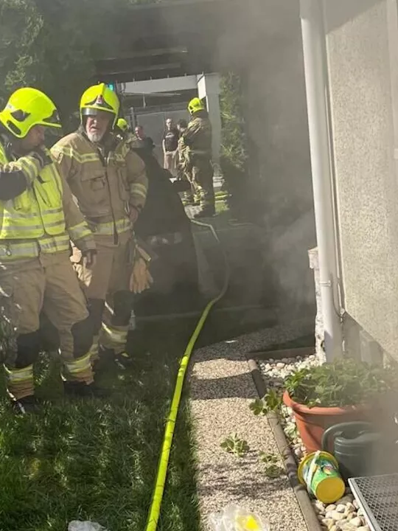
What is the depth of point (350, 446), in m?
3.975
